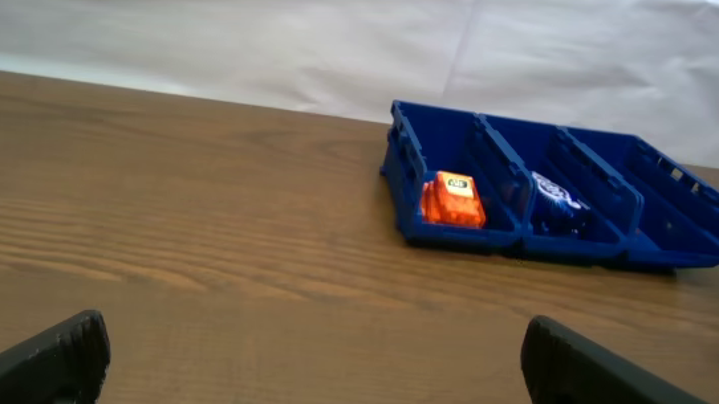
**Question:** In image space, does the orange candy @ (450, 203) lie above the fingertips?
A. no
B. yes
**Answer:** B.

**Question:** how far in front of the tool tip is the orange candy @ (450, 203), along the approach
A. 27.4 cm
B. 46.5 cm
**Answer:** A.

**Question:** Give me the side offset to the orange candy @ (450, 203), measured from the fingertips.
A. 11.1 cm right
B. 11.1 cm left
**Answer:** A.

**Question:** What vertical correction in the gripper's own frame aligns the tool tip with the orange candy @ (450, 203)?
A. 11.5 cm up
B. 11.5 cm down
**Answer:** B.

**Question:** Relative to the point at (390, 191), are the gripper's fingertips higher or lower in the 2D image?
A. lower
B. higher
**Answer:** A.

